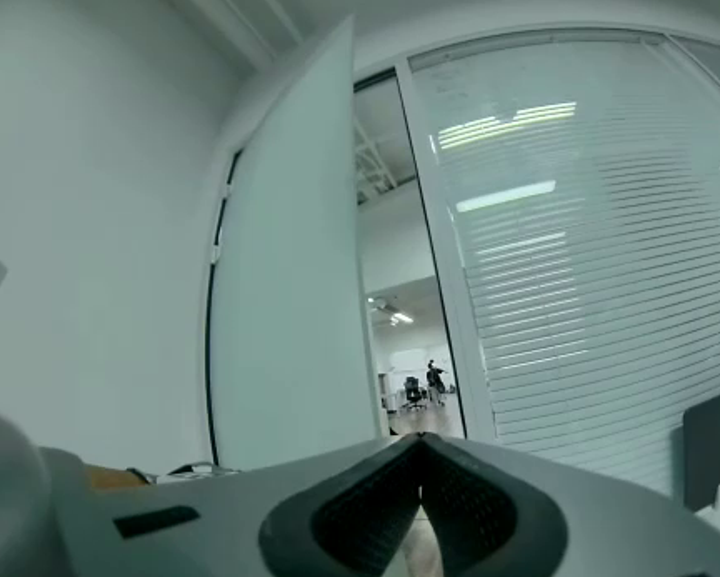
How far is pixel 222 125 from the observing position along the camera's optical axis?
1494mm

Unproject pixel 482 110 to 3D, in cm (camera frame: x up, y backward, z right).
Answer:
(54.4, -61.3, 33.3)

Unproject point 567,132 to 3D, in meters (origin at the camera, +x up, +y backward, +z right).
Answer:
(0.442, -0.473, 0.523)

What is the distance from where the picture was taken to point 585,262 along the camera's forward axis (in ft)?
1.293

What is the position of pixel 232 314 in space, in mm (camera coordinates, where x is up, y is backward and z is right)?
(-86, -899, -461)

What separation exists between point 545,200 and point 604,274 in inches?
8.53

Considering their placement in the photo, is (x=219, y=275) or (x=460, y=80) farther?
(x=219, y=275)

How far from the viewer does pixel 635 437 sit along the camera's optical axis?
0.254 metres

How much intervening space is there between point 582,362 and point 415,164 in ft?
2.122

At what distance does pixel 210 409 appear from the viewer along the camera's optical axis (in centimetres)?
83.9

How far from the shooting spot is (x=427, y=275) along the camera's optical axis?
2560 millimetres

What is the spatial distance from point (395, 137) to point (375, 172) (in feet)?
1.484

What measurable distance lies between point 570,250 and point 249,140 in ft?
4.746

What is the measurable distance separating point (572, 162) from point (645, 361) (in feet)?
1.651

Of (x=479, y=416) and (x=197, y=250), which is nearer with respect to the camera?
(x=479, y=416)

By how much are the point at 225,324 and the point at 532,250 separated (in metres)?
0.992

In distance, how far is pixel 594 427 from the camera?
30.9cm

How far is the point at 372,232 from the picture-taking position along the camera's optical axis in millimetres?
3021

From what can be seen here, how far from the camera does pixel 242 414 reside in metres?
0.768

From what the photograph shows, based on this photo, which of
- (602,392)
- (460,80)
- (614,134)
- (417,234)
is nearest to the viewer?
(602,392)

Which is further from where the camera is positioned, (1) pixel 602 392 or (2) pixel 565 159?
(2) pixel 565 159

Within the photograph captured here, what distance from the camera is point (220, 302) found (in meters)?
0.953

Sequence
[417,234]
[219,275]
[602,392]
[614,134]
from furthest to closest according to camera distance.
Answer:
[417,234] > [219,275] > [614,134] > [602,392]
